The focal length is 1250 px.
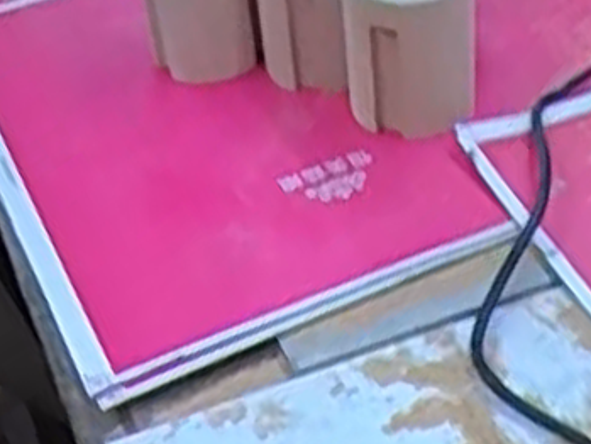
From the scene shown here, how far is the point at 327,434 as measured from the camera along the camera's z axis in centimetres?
61.5

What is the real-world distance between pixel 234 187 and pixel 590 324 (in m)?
0.233

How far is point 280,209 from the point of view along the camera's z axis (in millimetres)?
739

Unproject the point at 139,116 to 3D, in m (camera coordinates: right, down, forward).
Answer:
(-0.103, -0.070, 0.834)

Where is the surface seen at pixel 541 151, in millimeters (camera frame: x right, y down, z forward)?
(148, -42, 744)

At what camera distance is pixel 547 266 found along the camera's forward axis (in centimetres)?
67.3

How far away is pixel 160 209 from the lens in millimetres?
745

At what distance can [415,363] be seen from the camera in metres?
0.645

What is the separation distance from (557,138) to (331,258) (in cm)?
16.4

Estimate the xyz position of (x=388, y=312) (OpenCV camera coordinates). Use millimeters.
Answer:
(51, 49, 678)

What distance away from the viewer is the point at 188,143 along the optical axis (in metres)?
0.806

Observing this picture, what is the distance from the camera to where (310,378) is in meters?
0.645

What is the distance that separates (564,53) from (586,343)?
24.9cm

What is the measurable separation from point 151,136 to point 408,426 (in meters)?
0.295

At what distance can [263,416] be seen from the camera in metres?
0.630

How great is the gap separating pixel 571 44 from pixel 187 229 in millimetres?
298

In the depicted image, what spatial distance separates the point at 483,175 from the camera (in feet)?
2.407

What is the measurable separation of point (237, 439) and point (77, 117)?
31.3cm
